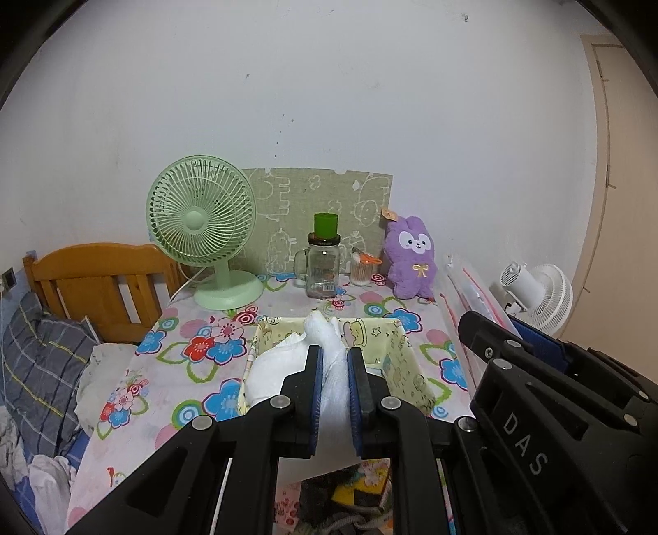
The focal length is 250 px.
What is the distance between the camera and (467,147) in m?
0.586

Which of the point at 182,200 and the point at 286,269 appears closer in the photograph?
the point at 182,200

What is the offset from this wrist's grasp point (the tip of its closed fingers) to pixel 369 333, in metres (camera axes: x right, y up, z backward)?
(0.054, -0.031, -0.226)

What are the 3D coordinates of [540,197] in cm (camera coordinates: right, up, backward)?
(80.1, 34.4, -67.7)

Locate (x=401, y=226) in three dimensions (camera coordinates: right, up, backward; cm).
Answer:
(18.4, 16.1, -63.6)

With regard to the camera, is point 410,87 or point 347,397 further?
point 410,87

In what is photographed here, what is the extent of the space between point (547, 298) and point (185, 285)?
110.3 cm

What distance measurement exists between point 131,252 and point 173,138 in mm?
348

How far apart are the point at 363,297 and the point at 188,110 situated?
2.211 feet

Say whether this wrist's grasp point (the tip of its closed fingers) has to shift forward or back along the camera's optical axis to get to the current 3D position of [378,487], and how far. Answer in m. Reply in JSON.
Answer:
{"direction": "forward", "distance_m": 0.054}

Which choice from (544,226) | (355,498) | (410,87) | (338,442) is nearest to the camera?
(338,442)

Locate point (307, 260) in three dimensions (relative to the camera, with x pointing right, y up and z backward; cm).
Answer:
(-5.4, 6.0, -55.7)

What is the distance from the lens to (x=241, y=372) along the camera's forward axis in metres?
0.371

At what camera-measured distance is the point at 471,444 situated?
0.051m

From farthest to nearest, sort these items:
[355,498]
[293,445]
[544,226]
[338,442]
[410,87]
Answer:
1. [544,226]
2. [410,87]
3. [355,498]
4. [338,442]
5. [293,445]

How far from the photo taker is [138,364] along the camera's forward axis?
13.38 inches

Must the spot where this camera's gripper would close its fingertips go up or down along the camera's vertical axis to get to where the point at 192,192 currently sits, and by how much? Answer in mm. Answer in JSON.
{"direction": "up", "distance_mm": 198}

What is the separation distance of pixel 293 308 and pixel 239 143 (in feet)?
1.413

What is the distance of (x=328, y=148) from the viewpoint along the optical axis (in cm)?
56.6

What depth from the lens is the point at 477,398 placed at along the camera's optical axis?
0.069 meters

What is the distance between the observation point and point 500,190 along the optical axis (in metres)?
0.656

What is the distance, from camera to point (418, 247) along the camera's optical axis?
606 millimetres

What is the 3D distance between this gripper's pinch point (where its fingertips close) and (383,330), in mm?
240

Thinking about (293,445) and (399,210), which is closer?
(293,445)

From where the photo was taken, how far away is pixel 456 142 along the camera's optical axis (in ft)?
1.896

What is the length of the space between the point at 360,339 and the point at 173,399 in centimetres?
29.8

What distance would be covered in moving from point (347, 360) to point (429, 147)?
2.238ft
